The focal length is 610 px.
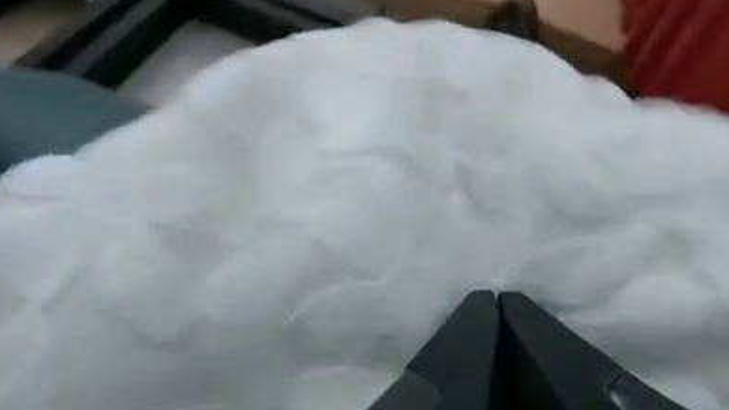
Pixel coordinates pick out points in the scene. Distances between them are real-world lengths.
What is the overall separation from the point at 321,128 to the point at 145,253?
41 mm

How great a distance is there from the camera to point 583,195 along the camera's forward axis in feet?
0.381

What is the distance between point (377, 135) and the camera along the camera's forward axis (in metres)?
0.123

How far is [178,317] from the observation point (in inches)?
4.19

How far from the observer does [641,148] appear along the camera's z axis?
0.397ft

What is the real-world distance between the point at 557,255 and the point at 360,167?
0.041 meters

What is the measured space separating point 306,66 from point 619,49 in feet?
0.679

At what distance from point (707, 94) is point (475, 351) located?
173 mm

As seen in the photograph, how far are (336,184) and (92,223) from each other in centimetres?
4.4

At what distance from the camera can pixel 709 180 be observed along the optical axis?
0.383ft

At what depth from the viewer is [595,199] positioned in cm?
11.6

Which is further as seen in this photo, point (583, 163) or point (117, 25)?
point (117, 25)

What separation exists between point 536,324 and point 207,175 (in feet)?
0.223

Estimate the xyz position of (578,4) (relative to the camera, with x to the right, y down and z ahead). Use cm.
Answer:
(11.0, -10.3, 30.2)

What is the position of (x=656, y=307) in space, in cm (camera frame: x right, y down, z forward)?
(5.3, 1.9, 10.3)

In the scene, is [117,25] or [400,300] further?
[117,25]

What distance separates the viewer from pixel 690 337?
0.101 metres

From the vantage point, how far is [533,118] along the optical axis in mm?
125

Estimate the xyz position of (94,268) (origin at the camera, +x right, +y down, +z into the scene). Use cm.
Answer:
(-4.6, 1.1, 11.0)

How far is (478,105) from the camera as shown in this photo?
0.418ft
